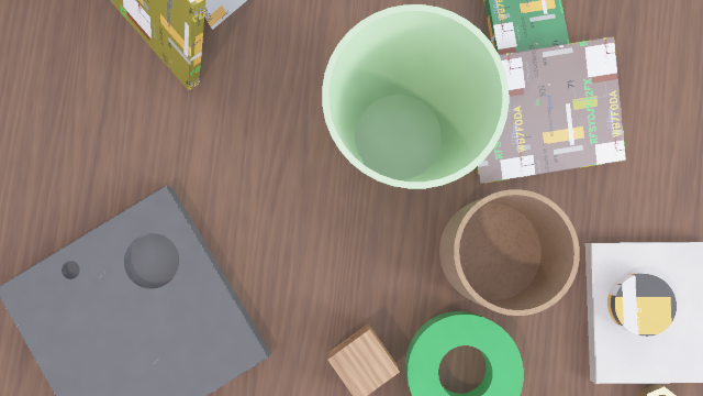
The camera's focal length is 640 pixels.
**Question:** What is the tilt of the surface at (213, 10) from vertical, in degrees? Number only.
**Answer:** 0

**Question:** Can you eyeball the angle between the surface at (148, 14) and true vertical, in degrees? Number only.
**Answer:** 20

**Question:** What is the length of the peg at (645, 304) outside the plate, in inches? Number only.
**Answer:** 0.4

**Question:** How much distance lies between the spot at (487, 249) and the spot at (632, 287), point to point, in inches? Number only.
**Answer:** 3.4

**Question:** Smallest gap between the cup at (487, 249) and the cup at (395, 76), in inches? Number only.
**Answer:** 0.9

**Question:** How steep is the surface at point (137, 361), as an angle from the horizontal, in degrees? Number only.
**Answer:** 0

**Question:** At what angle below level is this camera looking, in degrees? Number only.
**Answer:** 85

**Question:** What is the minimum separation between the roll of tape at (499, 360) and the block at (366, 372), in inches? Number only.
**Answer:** 0.2

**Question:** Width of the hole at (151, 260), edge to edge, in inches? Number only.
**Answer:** 1.3

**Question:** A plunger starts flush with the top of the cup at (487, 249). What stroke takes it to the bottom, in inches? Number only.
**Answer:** 2.3

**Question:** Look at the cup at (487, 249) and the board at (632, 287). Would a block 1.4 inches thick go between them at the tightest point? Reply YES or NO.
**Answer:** NO

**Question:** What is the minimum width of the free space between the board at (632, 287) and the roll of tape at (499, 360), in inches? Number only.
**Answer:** 1.8

